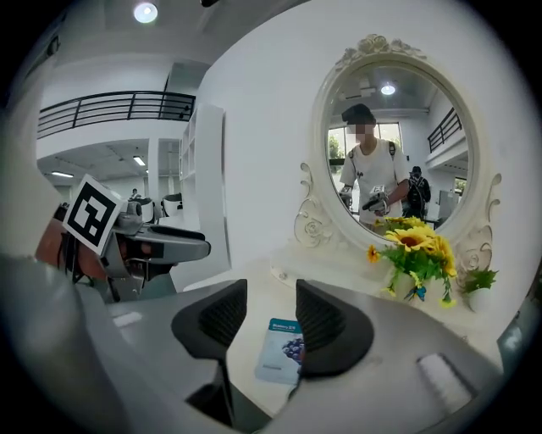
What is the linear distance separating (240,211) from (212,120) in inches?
36.00

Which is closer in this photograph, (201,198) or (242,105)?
(242,105)

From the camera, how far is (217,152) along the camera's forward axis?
3.514 ft

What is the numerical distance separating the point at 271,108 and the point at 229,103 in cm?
71.8

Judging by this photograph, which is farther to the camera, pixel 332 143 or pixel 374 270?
pixel 332 143

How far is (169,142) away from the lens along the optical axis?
8.244 feet

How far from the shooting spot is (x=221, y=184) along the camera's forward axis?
3.794ft

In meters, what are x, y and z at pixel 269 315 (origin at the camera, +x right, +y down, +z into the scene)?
(-0.002, 0.263, 0.290)

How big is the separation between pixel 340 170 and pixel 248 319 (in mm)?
507

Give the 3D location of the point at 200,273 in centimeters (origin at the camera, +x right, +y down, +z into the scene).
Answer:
(-71.2, 57.2, 113.9)

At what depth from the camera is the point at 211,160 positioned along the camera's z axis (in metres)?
1.049

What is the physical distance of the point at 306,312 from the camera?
8.5 centimetres

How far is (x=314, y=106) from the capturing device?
0.344m

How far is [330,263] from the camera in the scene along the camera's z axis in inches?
15.40

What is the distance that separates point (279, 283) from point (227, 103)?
1518mm

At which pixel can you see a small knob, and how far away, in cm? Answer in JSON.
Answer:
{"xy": [282, 275], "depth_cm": 40.4}

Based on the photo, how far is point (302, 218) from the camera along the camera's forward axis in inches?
18.41

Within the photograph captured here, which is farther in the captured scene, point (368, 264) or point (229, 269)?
point (229, 269)
